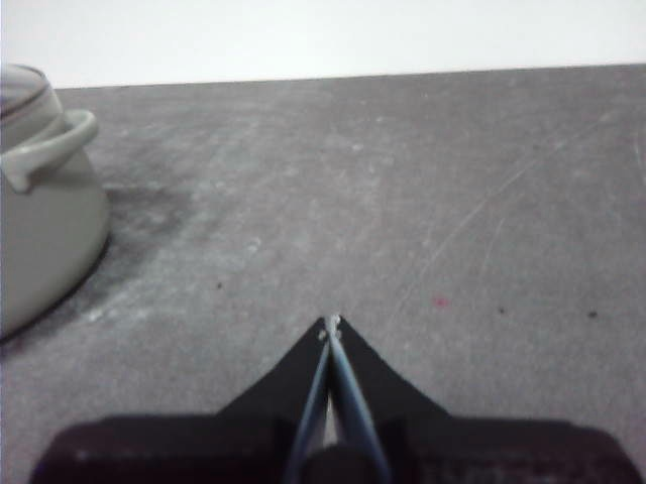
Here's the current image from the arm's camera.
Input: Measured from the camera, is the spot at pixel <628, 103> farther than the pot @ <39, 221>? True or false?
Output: true
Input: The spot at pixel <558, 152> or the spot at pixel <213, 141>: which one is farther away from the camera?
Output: the spot at pixel <213, 141>
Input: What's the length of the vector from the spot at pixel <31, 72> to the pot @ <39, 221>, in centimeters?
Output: 13.8 cm
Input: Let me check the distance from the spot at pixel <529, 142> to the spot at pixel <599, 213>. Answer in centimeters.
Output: 14.3 cm
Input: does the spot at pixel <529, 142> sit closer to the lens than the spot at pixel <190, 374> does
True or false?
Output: false
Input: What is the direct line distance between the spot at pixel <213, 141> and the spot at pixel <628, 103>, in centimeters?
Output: 50.3 cm
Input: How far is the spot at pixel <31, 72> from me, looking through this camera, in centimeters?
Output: 34.9 cm
